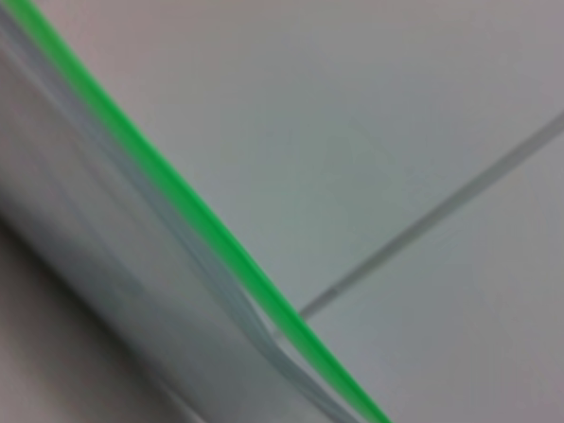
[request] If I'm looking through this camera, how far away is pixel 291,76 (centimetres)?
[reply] 39.7
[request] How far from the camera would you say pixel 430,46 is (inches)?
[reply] 15.5
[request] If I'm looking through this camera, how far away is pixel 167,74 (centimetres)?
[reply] 39.8
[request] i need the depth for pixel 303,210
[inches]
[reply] 15.8
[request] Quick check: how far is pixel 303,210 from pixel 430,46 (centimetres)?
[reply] 14.2
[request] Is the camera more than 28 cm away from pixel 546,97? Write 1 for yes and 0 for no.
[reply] 1
